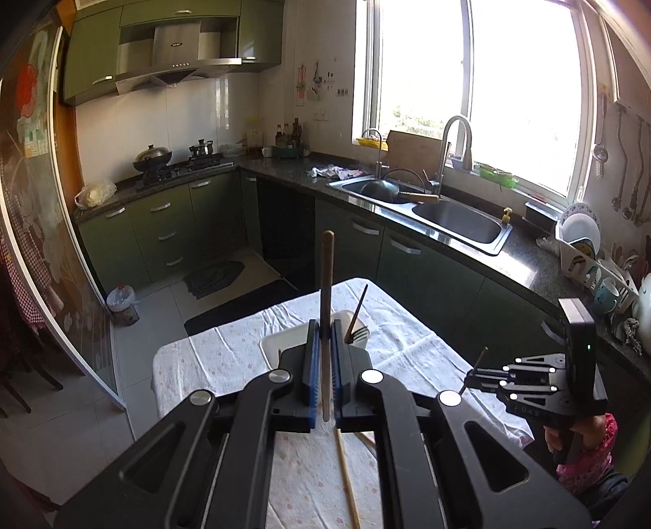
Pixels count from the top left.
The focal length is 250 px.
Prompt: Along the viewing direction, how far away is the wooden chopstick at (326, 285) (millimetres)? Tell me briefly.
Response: Measured from the camera, the wooden chopstick at (326, 285) is 133 millimetres away.

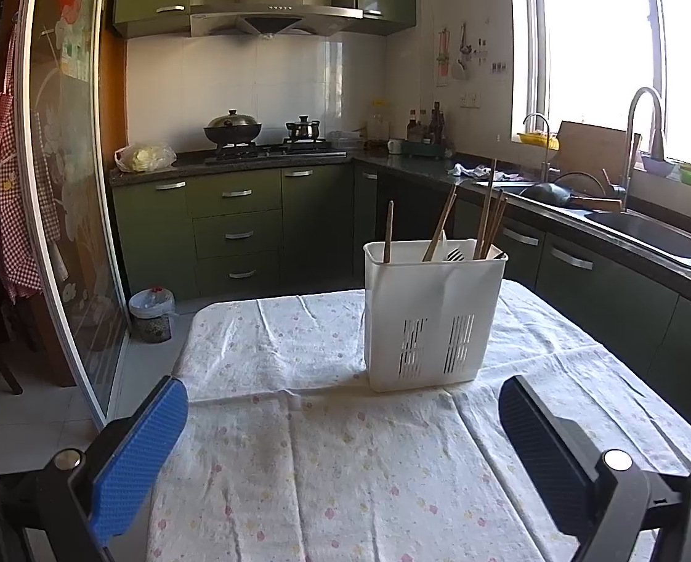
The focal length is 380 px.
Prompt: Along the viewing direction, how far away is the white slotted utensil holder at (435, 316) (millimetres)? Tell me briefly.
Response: Measured from the camera, the white slotted utensil holder at (435, 316) is 380 millimetres away.

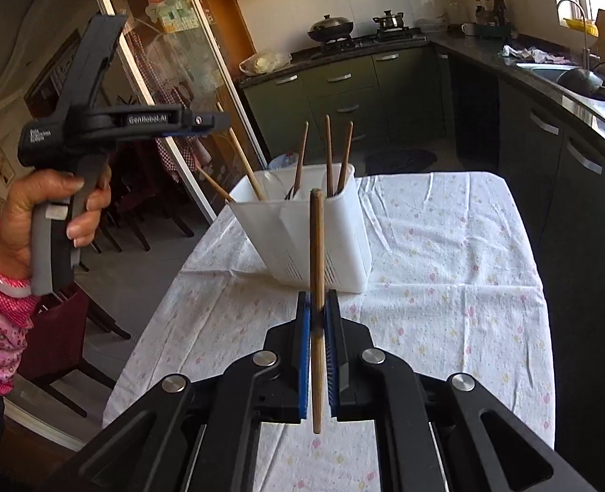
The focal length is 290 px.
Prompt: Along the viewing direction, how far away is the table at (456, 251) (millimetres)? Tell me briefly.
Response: Measured from the camera, the table at (456, 251) is 360 millimetres away.

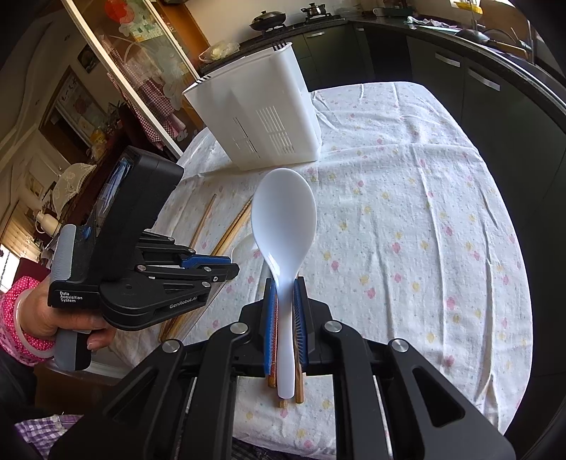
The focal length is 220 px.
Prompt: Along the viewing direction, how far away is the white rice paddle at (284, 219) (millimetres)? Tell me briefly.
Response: Measured from the camera, the white rice paddle at (284, 219) is 145 millimetres away.

